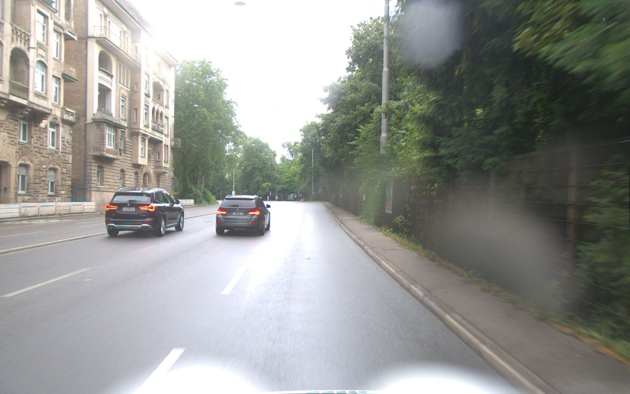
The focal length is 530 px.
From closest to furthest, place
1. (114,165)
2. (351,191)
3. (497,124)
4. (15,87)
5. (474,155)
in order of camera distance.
(474,155), (497,124), (15,87), (351,191), (114,165)

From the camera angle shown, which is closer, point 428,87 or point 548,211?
point 548,211

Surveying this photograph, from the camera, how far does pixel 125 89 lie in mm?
55114

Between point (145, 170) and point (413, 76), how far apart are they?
2207 inches

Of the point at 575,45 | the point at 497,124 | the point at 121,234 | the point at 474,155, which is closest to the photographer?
the point at 575,45

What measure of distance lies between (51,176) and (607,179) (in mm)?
41793

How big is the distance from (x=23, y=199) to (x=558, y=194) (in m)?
37.2

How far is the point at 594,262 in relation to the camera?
6.32 meters

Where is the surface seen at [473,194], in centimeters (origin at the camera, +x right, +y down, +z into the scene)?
(283, 1, 980)

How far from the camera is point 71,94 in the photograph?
4749 centimetres

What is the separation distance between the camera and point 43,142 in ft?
127

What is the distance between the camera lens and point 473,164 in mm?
9022

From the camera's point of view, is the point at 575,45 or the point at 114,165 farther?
the point at 114,165

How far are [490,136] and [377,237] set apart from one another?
26.5 ft

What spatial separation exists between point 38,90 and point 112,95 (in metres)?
15.4

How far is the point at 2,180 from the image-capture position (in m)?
34.7

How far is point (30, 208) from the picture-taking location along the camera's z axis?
32.1m

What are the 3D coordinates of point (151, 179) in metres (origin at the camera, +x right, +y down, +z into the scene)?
(-20.43, -1.68, 64.17)

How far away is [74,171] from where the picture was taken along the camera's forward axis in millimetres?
47335

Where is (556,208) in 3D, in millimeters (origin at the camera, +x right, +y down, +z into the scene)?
(3386, 198, 7573)

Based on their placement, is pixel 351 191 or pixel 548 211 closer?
pixel 548 211

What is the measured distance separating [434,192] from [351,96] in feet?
88.1

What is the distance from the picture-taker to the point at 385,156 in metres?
23.6
